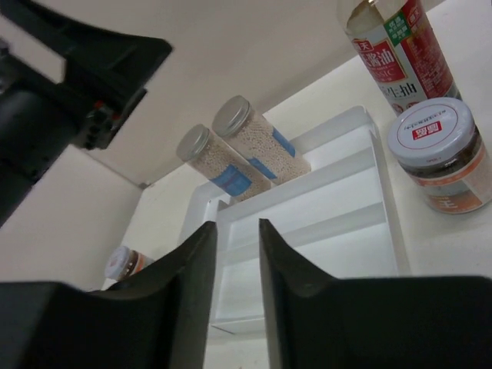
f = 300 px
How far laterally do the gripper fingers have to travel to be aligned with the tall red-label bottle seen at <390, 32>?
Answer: 0.130 m to the right.
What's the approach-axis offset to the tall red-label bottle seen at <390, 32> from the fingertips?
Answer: Approx. 0.187 m.
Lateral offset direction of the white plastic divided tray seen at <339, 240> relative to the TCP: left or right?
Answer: Right.
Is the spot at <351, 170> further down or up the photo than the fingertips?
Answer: Up.
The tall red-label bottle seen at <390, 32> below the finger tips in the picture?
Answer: No.
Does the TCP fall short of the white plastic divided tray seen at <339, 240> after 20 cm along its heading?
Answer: No.
